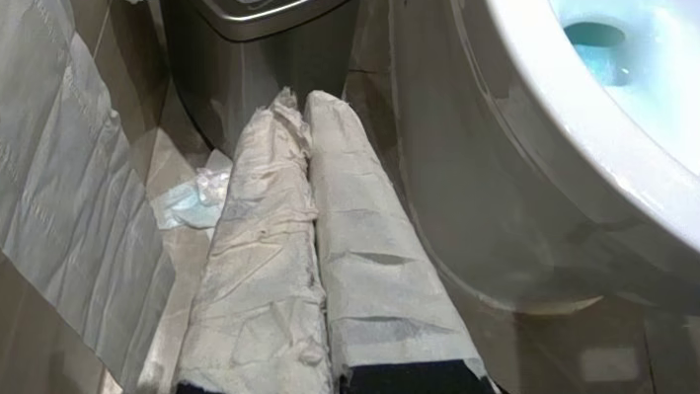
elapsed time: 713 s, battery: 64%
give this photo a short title gripper beside a toilet
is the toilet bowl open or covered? open
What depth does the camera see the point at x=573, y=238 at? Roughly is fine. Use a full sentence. The point at x=573, y=238 sits 517mm from the camera.
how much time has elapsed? 713 seconds have elapsed.
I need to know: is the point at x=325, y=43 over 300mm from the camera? Yes.
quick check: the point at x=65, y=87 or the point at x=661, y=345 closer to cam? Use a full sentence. Out of the point at x=65, y=87 and the point at x=661, y=345, closest to the camera is the point at x=65, y=87.
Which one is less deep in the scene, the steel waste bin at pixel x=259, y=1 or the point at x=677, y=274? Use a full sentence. In this photo, of the steel waste bin at pixel x=259, y=1 and the point at x=677, y=274, the one closer to the camera is the point at x=677, y=274.
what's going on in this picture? a gripper with two pale, wrapped fingers is pointing down at a tiled floor between a toilet and some quilted grey material, with a dark bin and a crumpled bit of litter ahead.
